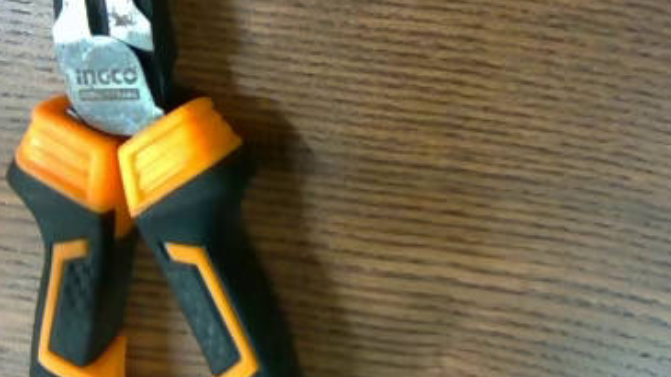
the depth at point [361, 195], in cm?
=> 12 centimetres
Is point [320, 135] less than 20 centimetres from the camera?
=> yes
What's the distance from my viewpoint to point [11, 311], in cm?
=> 14 centimetres
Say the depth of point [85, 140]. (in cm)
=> 10 centimetres
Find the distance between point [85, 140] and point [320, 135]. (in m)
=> 0.04 metres
